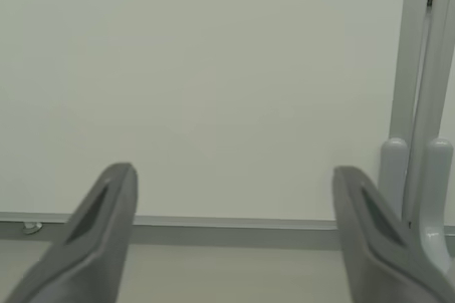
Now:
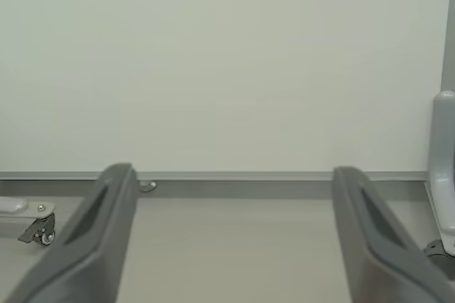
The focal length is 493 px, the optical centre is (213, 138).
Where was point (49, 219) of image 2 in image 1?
out of view
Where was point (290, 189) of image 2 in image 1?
[230, 235]
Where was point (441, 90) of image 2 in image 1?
[389, 137]
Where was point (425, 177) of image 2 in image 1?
hidden
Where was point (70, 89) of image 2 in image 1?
out of view
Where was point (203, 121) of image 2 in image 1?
[135, 161]
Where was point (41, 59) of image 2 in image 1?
out of view
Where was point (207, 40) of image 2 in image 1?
[141, 73]
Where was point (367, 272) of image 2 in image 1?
on the gripper
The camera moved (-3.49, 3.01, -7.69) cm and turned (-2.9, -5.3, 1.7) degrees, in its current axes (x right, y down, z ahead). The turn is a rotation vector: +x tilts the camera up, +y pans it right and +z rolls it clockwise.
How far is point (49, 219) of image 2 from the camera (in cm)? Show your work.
Match in image 1: out of view, so can't triangulate
Depth ≈ 94.2 cm
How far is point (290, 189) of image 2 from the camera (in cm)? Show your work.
Match in image 1: (230, 235)
Lens distortion: small
With the camera's turn undone = (230, 235) rotated by (2.9, 5.3, -1.7) degrees = (278, 209)
Disparity in y = 209 − 189 = 20 px
Pixels from centre = 209 − 138 = 71 px
Depth = (focal length × move down − pixels from centre × move ahead) / disparity = (493 × 3.01 − 71 × (-7.69)) / 20 = (1483.93 − (-545.99)) / 20 = 2029.92 / 20 = 101.5 cm
